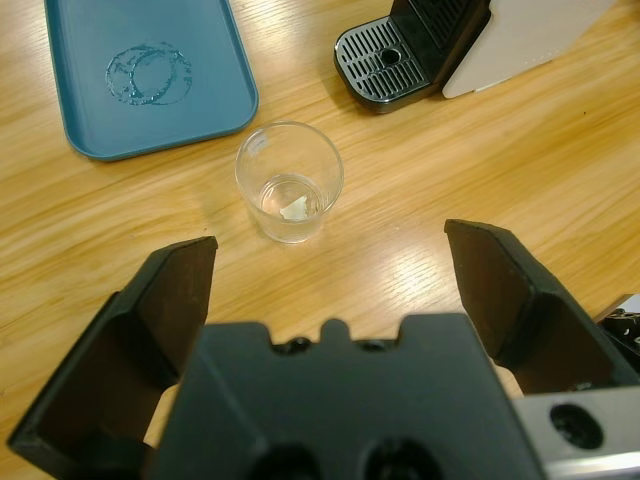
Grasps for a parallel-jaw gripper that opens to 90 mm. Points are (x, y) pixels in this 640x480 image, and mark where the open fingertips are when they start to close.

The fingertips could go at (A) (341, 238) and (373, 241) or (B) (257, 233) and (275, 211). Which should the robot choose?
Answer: B

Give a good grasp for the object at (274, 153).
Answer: [[319, 192], [350, 194]]

